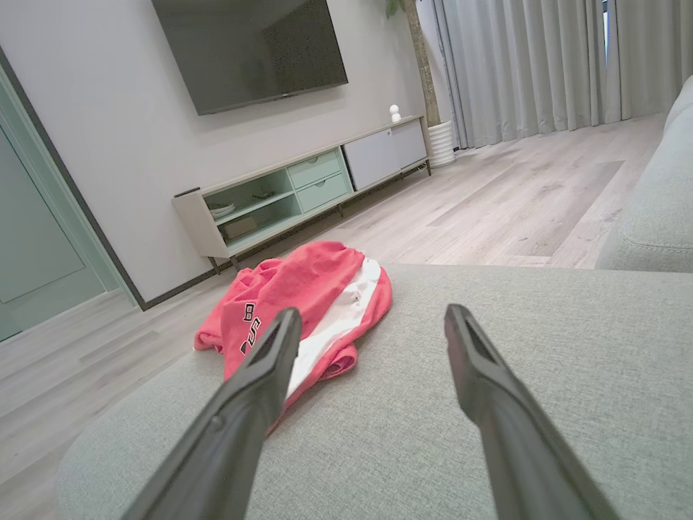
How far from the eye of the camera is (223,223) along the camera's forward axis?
2133 mm

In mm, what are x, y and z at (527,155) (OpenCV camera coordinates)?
(1355, -781, 2645)

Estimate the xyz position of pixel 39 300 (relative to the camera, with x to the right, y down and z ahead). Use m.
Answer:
(-2.099, 0.275, 2.485)

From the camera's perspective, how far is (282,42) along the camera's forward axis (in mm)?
2381

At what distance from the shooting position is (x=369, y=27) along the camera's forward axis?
2.97m

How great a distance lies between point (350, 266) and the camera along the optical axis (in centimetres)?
43.4

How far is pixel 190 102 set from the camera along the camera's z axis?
7.007 feet

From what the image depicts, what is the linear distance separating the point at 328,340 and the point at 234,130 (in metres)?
2.27

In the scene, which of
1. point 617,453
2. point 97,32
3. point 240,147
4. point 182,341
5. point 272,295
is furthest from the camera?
point 240,147

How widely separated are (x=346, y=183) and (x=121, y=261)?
1.39m

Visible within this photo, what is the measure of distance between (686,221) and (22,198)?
3.23m

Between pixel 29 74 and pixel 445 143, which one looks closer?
pixel 29 74

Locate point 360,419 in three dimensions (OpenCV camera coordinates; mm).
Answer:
(10, 119, 257)

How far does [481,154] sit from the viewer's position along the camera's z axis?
3266 millimetres

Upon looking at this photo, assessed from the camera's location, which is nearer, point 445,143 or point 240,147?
point 240,147

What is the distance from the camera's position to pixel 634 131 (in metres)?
2.33

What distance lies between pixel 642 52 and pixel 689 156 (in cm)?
284.7

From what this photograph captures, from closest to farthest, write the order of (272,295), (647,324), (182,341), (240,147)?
(647,324) → (272,295) → (182,341) → (240,147)

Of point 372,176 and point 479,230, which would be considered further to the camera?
point 372,176

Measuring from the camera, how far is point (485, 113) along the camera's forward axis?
353.2 cm

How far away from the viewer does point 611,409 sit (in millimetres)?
191

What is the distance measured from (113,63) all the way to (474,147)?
310.4 cm

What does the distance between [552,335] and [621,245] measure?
0.32 metres
